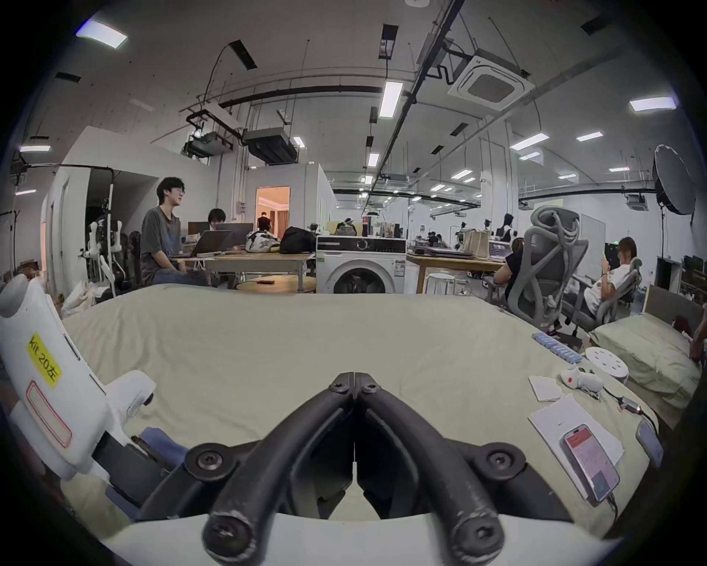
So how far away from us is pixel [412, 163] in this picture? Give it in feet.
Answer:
approximately 25.6ft
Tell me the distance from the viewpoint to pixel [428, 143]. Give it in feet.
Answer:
approximately 23.3ft
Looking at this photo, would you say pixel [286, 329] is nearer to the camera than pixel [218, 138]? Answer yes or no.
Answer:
yes
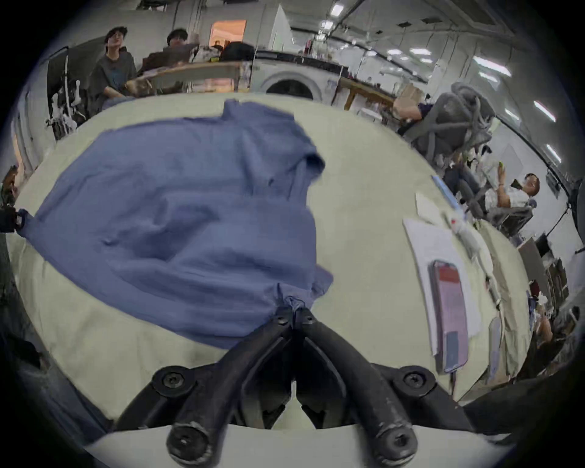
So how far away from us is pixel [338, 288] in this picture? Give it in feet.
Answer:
approximately 0.5ft
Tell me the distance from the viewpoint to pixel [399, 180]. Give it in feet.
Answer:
approximately 1.1ft
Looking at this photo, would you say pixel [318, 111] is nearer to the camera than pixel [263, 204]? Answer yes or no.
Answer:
no
